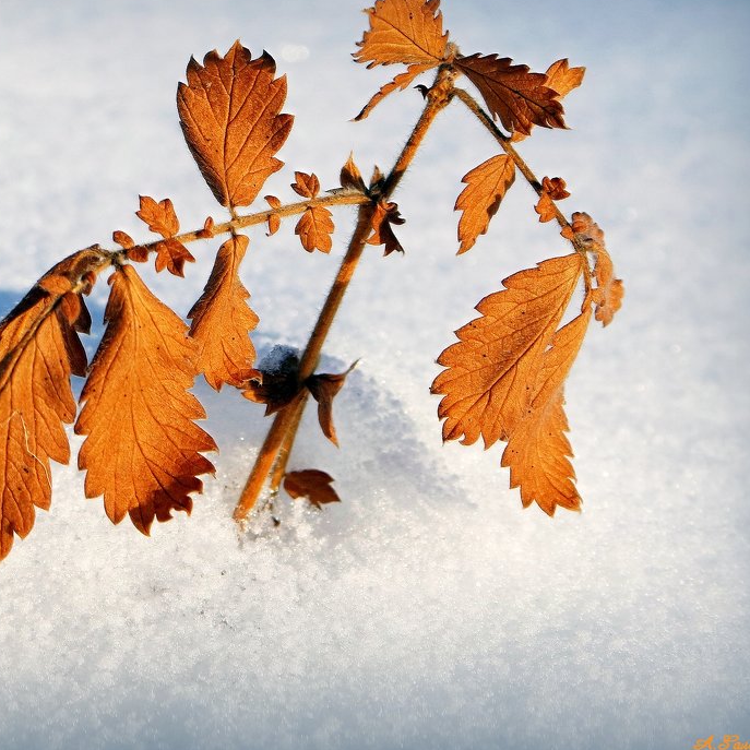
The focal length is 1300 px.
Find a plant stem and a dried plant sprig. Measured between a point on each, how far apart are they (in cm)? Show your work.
Plant stem: at (332, 300), depth ≈ 23.8 cm
Dried plant sprig: at (216, 344), depth ≈ 22.1 cm
Difference in the image plane ≈ 2.2 cm
Depth difference = 23.8 - 22.1 = 1.7 cm
Total distance = √(difference in the image plane² + depth difference²) = √(2.2² + 1.7²) = 2.8 cm
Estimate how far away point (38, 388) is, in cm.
21.1
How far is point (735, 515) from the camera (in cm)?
30.0
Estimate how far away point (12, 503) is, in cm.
21.5
